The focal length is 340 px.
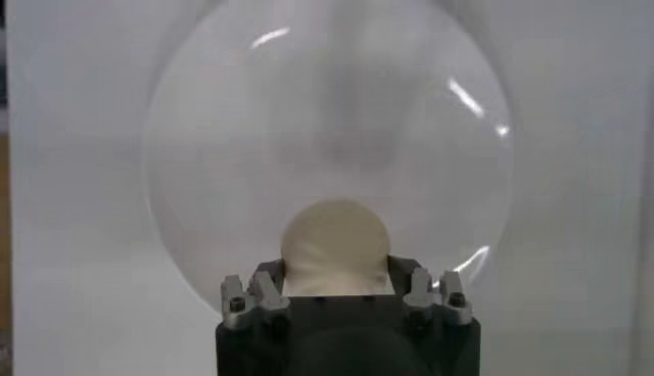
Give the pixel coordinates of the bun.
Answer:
[334,239]

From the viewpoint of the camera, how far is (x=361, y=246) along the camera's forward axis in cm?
22.5

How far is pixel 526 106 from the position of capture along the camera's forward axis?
325mm

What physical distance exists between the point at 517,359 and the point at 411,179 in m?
0.216

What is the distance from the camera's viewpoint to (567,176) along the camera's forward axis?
0.333m

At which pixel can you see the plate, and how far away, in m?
(327, 113), 0.304 m

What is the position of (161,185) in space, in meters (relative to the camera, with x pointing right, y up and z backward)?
(-0.138, 0.007, -0.276)

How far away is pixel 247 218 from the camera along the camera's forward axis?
301mm

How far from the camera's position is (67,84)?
28.2cm

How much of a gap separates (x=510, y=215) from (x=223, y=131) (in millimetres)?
283

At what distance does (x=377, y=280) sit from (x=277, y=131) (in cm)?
15.7

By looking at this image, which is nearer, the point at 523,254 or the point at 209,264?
the point at 209,264

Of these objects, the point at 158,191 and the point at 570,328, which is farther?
the point at 570,328

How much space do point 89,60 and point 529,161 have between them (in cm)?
41.2

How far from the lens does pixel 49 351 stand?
0.292m

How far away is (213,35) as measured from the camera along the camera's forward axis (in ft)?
0.893

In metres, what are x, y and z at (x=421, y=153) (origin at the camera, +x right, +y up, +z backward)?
(0.086, 0.037, -0.313)

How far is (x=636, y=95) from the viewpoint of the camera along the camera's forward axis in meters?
0.336

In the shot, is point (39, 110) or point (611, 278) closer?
point (39, 110)
